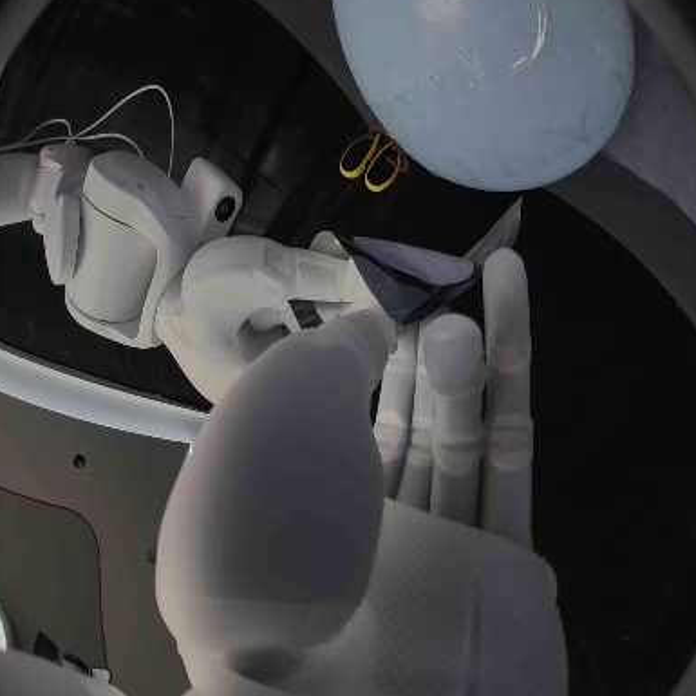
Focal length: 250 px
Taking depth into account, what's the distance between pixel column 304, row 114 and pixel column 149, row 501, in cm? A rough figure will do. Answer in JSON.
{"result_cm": 170}
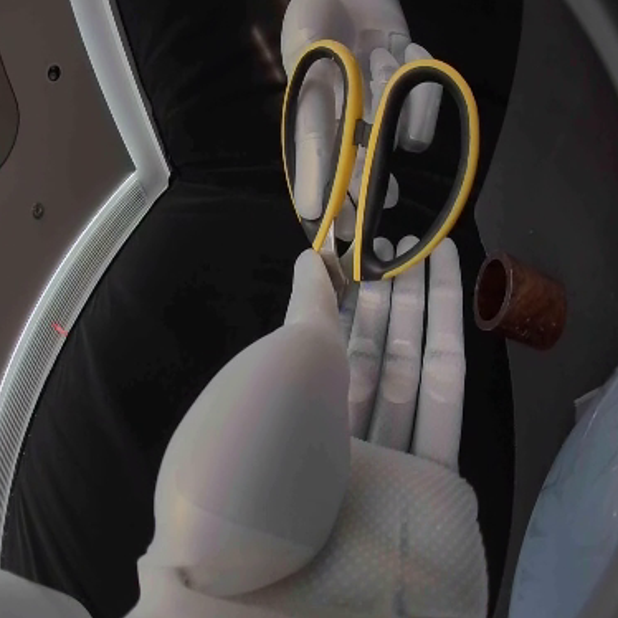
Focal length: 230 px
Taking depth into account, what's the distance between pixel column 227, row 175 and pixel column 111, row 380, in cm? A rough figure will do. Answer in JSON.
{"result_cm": 102}
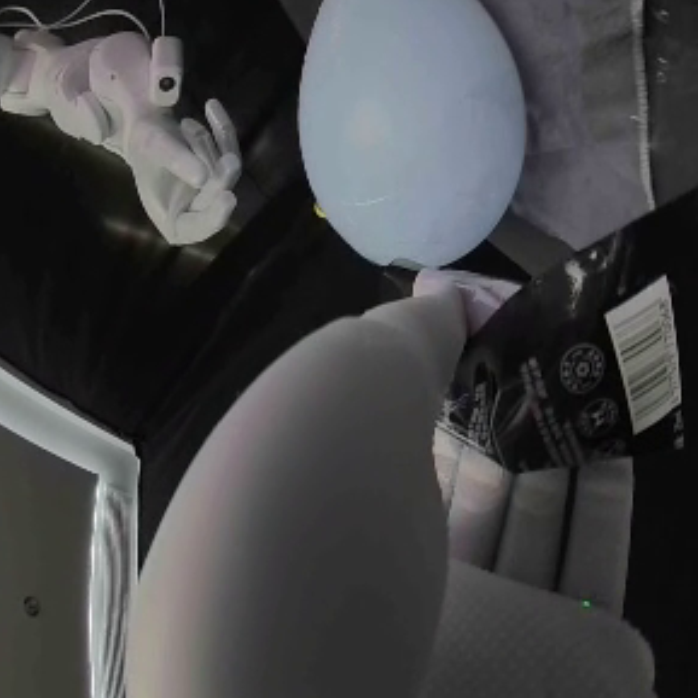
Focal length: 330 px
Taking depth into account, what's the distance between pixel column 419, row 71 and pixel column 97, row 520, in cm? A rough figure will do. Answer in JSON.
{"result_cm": 172}
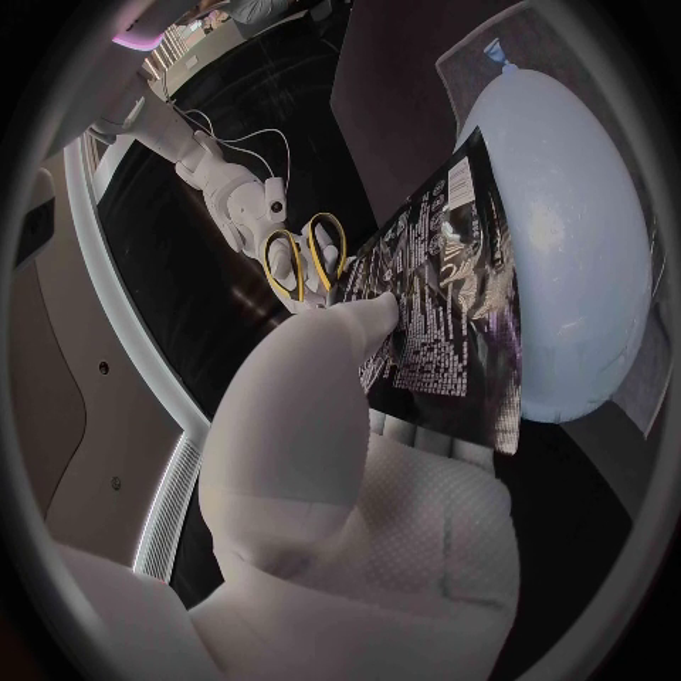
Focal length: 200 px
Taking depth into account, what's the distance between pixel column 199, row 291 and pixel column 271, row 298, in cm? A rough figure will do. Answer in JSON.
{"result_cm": 50}
